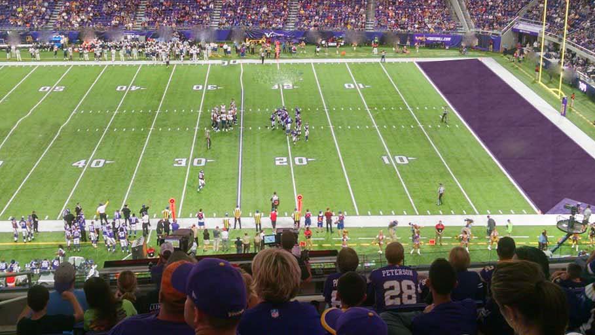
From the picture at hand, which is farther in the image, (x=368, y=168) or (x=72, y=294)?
(x=368, y=168)

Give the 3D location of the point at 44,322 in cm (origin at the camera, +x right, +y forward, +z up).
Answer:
(-248, 737, -151)

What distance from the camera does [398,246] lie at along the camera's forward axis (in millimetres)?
8259

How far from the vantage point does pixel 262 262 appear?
471cm

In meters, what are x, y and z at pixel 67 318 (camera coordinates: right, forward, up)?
(-2.26, 7.40, -1.48)

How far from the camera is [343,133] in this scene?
117 feet

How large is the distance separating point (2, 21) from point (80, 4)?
5.60m

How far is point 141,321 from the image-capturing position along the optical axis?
4725 millimetres

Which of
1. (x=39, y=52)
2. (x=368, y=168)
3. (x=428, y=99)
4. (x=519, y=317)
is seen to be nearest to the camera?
(x=519, y=317)

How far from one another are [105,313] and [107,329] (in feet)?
0.58

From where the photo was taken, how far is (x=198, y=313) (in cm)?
357

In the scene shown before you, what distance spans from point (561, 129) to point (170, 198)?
739 inches

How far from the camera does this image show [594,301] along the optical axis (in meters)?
5.40

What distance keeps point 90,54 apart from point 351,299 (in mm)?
46262

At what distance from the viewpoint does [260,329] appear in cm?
459

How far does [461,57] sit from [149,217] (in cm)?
2843

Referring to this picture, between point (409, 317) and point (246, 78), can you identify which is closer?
point (409, 317)

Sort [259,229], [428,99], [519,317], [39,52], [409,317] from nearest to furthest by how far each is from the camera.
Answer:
1. [519,317]
2. [409,317]
3. [259,229]
4. [428,99]
5. [39,52]

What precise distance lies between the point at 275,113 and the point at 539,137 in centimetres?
1226

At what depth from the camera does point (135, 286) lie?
28.3 ft

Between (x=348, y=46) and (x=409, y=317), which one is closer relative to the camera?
(x=409, y=317)

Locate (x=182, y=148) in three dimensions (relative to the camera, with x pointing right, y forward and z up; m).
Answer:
(-5.11, 33.48, 0.86)

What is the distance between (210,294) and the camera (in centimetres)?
351
